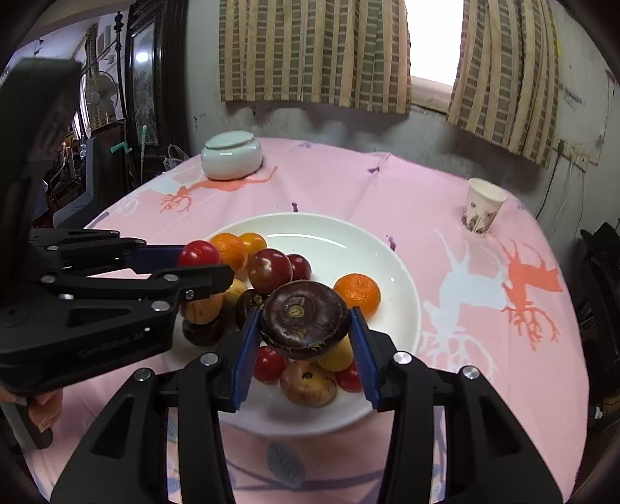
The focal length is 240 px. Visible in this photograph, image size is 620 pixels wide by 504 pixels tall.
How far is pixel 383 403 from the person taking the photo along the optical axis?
63 millimetres

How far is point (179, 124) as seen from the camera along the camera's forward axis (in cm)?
117.0

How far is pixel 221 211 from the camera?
14.68 inches

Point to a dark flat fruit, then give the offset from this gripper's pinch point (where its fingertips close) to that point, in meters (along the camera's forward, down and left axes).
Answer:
(305, 318), offset (-0.021, -0.006, 0.002)

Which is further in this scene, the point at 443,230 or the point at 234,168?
the point at 234,168

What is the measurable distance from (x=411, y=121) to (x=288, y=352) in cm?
101.4

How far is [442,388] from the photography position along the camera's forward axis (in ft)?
0.21

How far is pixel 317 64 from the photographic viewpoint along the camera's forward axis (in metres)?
0.71

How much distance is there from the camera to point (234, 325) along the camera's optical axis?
0.21 meters

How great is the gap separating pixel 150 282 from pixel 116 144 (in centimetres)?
195.8

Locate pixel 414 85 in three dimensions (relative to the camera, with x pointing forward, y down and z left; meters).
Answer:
(0.709, -0.676, -0.434)

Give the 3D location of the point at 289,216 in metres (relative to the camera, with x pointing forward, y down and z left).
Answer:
(0.306, -0.048, 0.023)

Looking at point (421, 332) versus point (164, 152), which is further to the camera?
point (164, 152)

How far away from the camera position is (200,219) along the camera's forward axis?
0.36 meters

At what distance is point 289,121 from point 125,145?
118.9 centimetres

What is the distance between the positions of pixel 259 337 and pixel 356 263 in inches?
7.14

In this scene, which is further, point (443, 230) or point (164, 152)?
point (164, 152)

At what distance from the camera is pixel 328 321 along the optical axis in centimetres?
10.6
